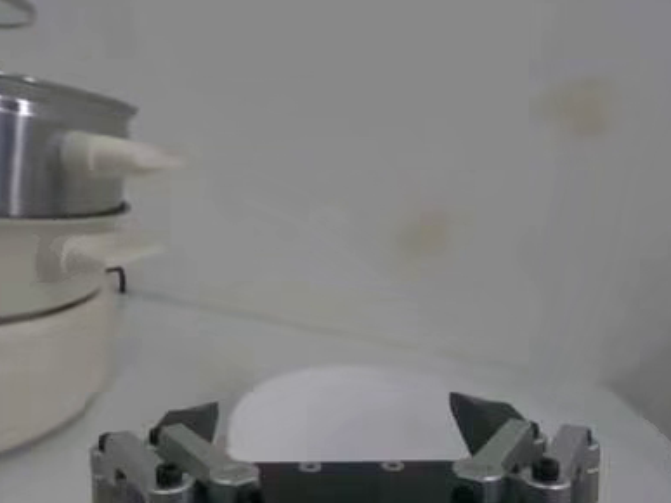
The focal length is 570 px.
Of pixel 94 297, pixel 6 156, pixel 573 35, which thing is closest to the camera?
pixel 6 156

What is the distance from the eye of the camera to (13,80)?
293mm

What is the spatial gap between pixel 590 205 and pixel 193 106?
492 millimetres

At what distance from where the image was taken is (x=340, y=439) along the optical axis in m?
0.432

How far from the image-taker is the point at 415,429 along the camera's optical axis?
0.473 m

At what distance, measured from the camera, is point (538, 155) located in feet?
2.235

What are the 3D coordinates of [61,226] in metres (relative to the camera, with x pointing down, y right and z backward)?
(-0.014, -0.157, -0.321)

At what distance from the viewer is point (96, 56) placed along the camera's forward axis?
711 millimetres

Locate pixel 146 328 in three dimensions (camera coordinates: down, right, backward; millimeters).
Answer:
(84, -207, -611)

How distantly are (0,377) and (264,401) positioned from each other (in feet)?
0.615

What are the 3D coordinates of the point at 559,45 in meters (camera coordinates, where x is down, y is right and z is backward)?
(-0.232, 0.252, -0.666)

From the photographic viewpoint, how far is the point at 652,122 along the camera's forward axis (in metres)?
0.672

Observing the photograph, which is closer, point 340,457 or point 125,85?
point 340,457

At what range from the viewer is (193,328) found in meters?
0.636

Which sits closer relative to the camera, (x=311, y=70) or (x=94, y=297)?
(x=94, y=297)

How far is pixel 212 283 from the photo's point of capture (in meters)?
0.715

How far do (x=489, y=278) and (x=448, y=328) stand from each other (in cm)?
8.0

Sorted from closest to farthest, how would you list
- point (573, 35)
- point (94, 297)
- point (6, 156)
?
point (6, 156) < point (94, 297) < point (573, 35)

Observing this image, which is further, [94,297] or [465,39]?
[465,39]

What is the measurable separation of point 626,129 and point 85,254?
61.0cm

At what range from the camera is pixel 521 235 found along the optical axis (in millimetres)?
693

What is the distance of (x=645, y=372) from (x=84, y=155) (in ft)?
2.247

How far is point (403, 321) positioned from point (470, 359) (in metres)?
0.097
